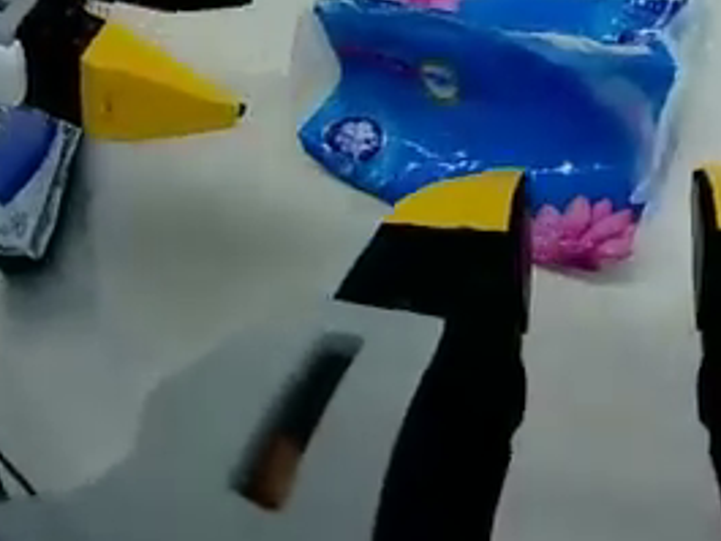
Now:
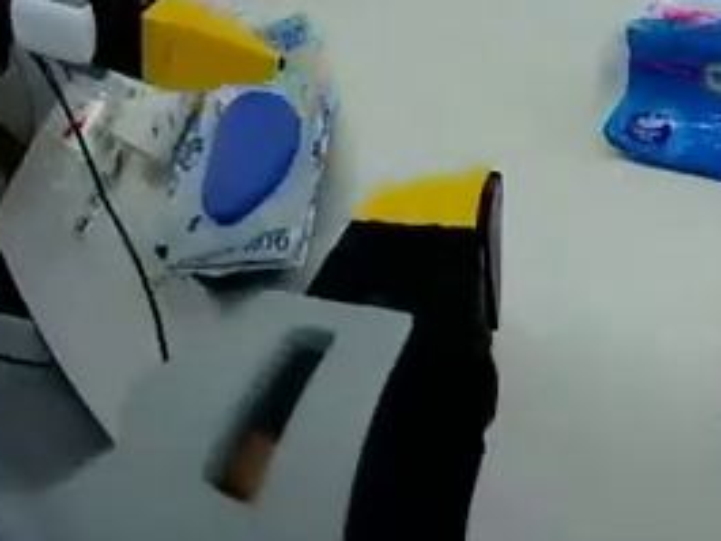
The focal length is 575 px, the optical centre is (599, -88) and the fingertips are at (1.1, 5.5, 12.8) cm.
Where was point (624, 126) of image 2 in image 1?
[326, 132]
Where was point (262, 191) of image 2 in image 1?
[22, 176]
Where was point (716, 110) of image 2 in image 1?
[437, 124]
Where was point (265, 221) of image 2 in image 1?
[18, 206]
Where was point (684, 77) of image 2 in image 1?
[397, 75]
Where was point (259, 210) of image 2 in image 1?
[19, 195]
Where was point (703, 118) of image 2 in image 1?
[420, 133]
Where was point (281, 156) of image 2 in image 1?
[39, 144]
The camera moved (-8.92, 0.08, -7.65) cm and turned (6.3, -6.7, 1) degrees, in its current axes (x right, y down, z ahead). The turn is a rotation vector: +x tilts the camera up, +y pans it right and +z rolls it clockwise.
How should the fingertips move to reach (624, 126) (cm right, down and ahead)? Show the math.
In image 1: (326, 132)
Lens distortion: too large to triangulate
Estimated depth ≈ 26.1 cm
Right of the camera ≈ 1.2 cm
Down from the camera ≈ 10.2 cm
From the fingertips = (right, down, depth) − fingertips = (1.2, 10.2, 26.1) − (1.1, 5.5, 12.8) = (0.1, 4.7, 13.3) cm
Would closing now pinch that exact spot? no
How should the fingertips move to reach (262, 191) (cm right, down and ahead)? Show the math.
In image 1: (22, 176)
Lens distortion: too large to triangulate
Estimated depth ≈ 25.4 cm
Right of the camera ≈ -19.0 cm
Down from the camera ≈ 15.8 cm
From the fingertips = (right, down, depth) − fingertips = (-19.0, 15.8, 25.4) − (1.1, 5.5, 12.8) = (-20.1, 10.3, 12.6) cm
Would closing now pinch that exact spot? no
